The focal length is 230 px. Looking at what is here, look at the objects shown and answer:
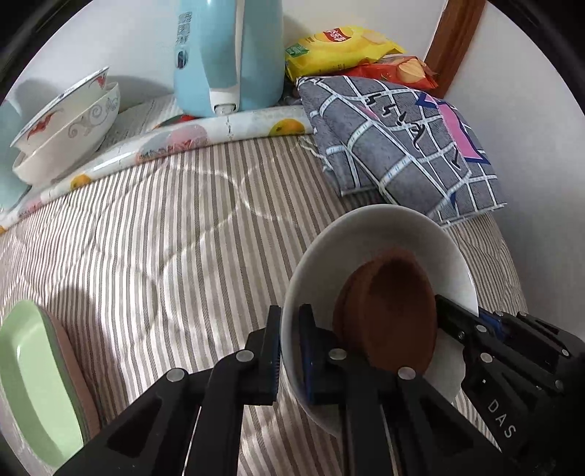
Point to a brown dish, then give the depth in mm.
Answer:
(391, 311), 115 mm

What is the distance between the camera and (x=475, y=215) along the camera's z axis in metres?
0.223

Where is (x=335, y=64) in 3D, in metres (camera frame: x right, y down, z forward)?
(0.064, -0.259, 0.219)

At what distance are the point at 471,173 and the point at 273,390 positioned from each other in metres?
0.312

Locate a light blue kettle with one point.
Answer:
(227, 55)

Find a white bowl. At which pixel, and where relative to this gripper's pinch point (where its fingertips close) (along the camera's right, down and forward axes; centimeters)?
(380, 242), offset (5.6, -4.2, -0.2)

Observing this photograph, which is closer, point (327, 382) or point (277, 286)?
point (327, 382)

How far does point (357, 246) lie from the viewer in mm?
125

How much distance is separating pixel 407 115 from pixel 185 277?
0.903 feet

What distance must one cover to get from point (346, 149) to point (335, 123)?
0.085ft

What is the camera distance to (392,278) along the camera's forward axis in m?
0.115

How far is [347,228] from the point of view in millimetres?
111

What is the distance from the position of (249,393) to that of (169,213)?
0.541 ft

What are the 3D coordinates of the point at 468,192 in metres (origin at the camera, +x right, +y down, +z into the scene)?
(0.230, -0.079, 0.213)

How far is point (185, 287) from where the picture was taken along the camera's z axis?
150mm

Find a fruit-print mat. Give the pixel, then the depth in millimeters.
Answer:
(183, 137), 185 millimeters

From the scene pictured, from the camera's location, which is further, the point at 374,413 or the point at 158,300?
the point at 158,300

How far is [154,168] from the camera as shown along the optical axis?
0.194 meters

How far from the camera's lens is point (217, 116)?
0.643ft

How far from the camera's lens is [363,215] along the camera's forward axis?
0.109 m
